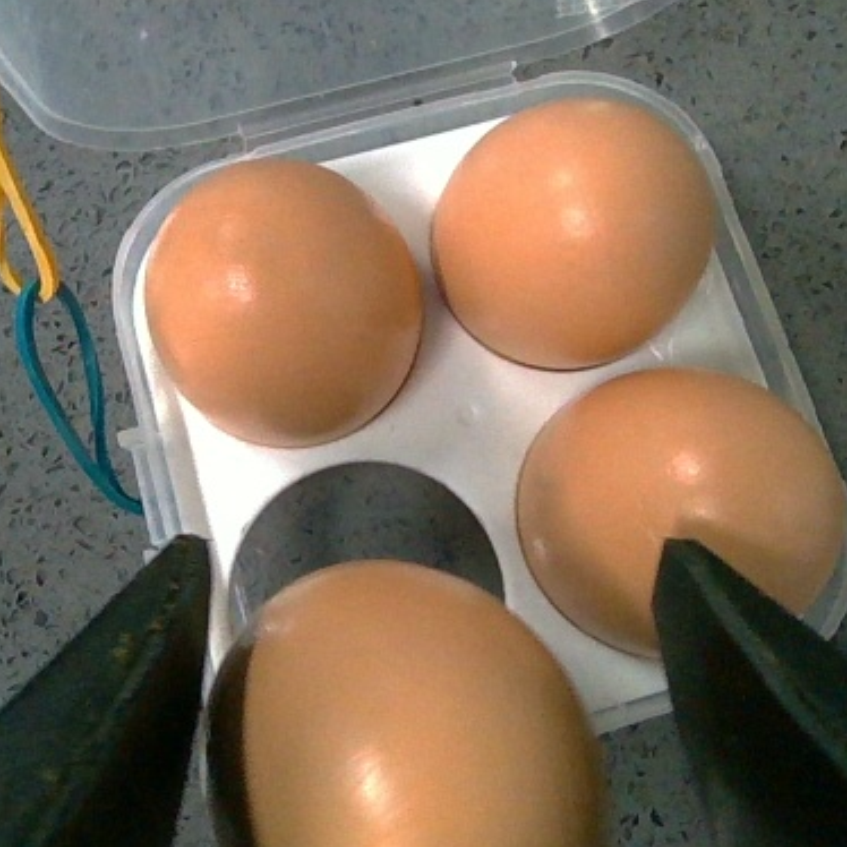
Query: Give the along-axis distance from the fingertip plane to the neighbour egg @ (682, 508). Tell me briefly.
Result: I'd say 1.3 cm.
Query: Give the along-axis distance from the fingertip plane to the box @ (469, 415). Tell me briefly.
Result: I'd say 4.4 cm.
Query: quick check: the neighbour egg @ (682, 508) left or right of the tool tip
Tell me briefly.
Result: It's right for the neighbour egg @ (682, 508).
Query: Which direction, left or right, aligns the end effector with the box @ (469, 415)? Tell me briefly.
Result: Right, that's it.
